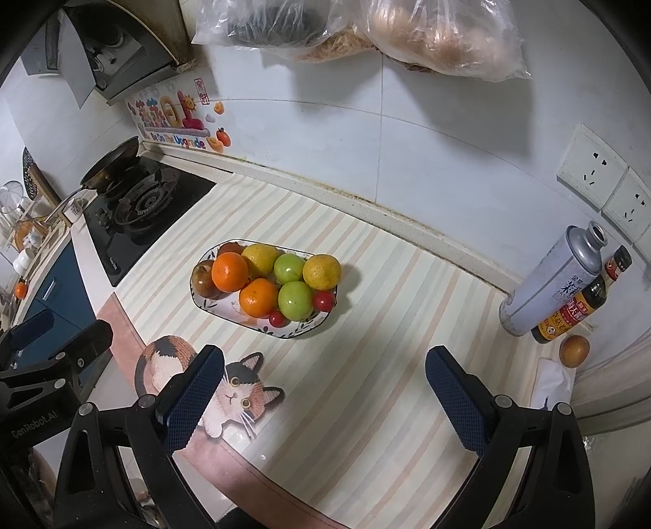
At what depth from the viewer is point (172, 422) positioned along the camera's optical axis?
0.199 feet

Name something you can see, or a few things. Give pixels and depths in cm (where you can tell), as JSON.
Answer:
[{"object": "metal can", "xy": [553, 280]}, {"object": "oval patterned plate", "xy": [303, 328], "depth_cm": 37.1}, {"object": "sauce bottle", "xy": [577, 301]}]

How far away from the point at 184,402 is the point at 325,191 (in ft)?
1.616

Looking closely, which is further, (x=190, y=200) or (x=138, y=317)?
(x=190, y=200)

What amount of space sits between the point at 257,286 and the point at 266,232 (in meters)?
0.174

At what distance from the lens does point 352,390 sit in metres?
0.339

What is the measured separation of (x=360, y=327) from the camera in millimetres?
390

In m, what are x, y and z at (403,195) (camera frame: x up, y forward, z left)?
(0.143, 0.409, -0.138)

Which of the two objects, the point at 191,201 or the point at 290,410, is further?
the point at 191,201

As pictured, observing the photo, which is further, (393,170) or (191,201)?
(191,201)

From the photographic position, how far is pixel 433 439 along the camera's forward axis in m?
0.285

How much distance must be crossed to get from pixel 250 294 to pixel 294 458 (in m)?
0.256

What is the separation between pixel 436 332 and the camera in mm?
372

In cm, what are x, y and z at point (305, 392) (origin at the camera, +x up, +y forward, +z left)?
(-17.0, 34.2, 2.7)

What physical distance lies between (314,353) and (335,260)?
14.6 centimetres

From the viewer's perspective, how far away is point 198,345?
1.279ft

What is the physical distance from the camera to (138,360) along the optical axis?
37.7cm

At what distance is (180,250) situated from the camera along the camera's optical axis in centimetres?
51.0
